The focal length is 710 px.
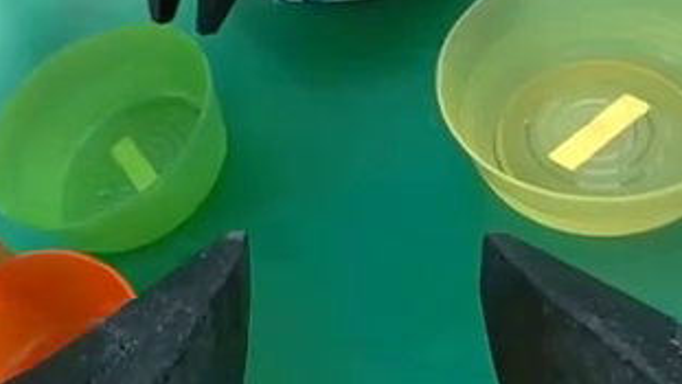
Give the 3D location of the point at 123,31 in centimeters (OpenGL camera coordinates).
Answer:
(-11.5, 8.5, -36.5)

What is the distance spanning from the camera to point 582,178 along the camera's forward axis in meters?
0.30

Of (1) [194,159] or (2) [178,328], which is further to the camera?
(1) [194,159]

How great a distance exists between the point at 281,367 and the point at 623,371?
0.25 meters

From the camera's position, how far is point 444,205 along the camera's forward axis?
0.33 metres

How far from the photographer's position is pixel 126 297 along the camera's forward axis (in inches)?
11.46

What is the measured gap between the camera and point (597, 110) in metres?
0.32

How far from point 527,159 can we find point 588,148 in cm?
2.6

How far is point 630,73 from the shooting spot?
31.6 cm

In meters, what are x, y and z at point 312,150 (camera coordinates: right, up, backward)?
(-0.015, 0.022, -0.361)

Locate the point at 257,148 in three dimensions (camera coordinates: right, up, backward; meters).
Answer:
(-0.044, 0.023, -0.370)

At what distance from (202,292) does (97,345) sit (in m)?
0.02

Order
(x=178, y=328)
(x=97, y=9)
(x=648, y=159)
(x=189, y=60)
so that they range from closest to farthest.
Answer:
(x=178, y=328) < (x=648, y=159) < (x=189, y=60) < (x=97, y=9)

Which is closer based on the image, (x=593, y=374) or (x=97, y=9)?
(x=593, y=374)

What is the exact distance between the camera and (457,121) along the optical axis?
292 mm

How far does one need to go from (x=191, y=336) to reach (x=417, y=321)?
0.779 feet

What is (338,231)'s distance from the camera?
33.4 cm

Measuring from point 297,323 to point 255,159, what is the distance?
0.09 meters

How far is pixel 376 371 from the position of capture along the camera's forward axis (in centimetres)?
29.7

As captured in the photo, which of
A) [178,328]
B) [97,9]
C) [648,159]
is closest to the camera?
[178,328]

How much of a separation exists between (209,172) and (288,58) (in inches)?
3.54

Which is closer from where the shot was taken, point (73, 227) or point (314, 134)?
point (73, 227)

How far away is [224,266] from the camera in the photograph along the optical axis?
0.09 m
